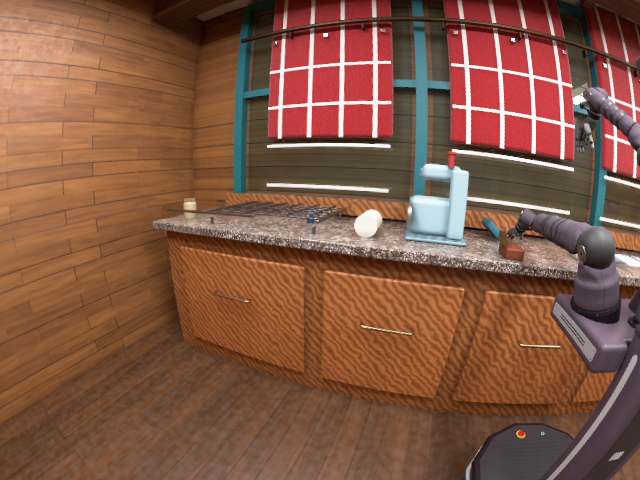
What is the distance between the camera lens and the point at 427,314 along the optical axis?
1171 millimetres

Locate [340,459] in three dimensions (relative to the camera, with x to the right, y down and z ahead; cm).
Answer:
(9.5, 101.9, 102.5)

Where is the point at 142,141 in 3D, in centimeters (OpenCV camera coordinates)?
(-129.7, -72.0, 168.2)

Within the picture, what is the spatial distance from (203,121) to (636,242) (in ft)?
11.56

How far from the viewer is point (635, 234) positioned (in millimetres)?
1105

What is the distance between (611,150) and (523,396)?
1608mm

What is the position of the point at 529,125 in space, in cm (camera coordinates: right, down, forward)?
(123.4, -67.4, 123.5)

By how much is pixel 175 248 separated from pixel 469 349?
5.912 feet

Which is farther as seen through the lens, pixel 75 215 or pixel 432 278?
pixel 75 215

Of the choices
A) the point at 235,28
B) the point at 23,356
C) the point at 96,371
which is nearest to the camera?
the point at 23,356

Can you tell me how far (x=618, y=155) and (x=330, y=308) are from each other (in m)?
2.10

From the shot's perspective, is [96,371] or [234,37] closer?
[96,371]

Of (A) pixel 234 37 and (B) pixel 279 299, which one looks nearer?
(B) pixel 279 299

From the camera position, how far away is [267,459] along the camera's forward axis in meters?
1.01

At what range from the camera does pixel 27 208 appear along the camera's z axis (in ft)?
3.08

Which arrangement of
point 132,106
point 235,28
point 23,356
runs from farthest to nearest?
point 235,28 > point 132,106 > point 23,356

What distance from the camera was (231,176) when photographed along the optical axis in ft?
6.94

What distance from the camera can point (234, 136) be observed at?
1950mm

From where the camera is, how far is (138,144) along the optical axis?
5.425 ft

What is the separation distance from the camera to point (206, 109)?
6.776ft

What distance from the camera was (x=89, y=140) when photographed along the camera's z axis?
126.9 cm

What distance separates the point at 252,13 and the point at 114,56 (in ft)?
3.68

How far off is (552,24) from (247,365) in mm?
3037
